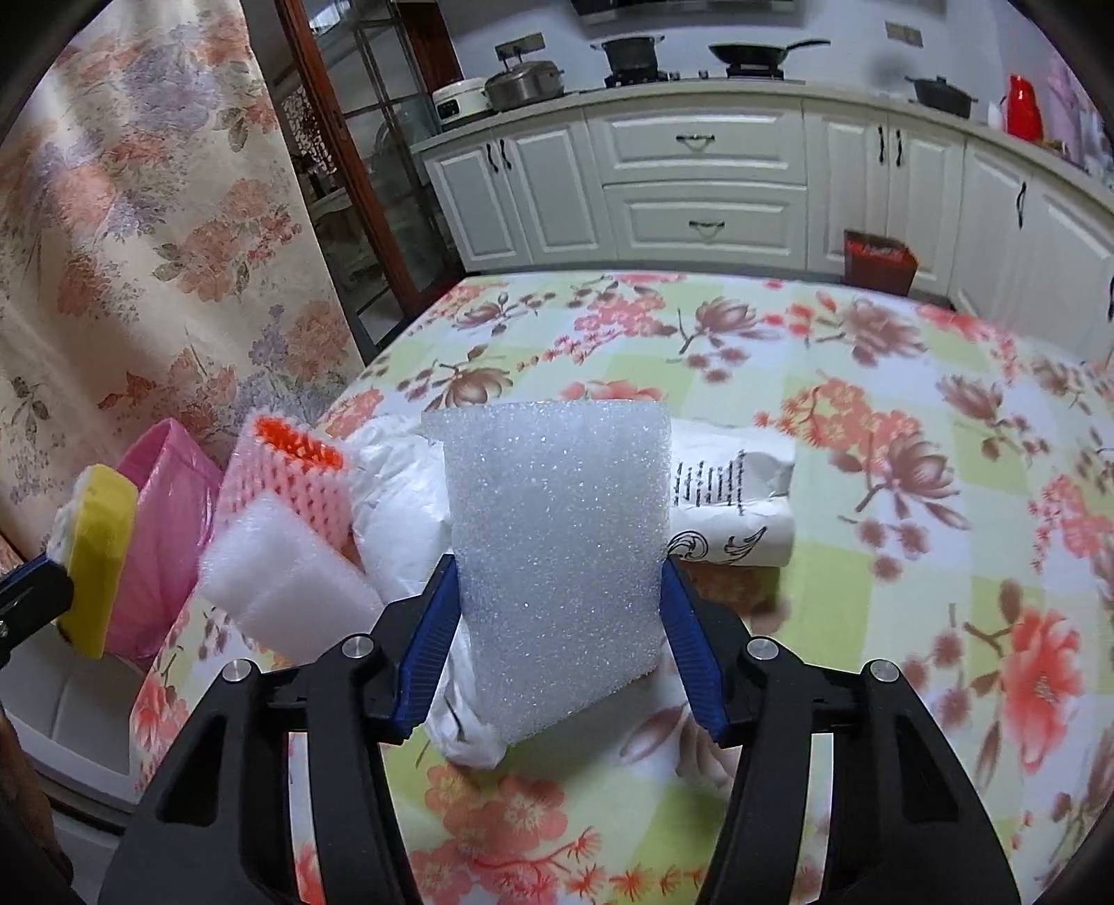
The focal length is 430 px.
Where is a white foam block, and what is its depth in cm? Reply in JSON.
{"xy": [558, 491], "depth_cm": 9.6}
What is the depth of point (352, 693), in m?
0.062
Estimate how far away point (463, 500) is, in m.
0.096
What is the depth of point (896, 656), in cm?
11.8
